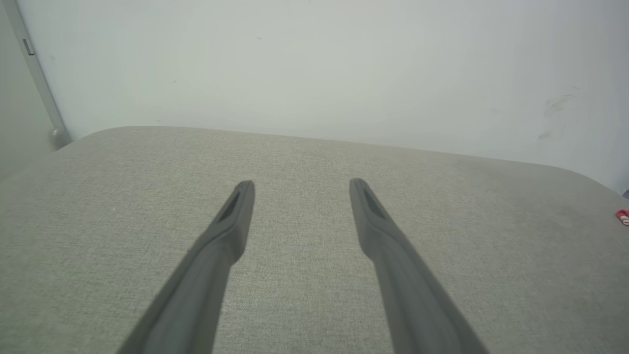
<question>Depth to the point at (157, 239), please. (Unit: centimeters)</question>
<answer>23</answer>
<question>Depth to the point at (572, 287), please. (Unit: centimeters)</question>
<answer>24</answer>
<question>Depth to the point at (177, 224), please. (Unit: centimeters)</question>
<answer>25</answer>
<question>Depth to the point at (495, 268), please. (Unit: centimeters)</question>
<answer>25</answer>
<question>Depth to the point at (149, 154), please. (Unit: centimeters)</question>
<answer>37</answer>
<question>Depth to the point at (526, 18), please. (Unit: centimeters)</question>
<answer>55</answer>
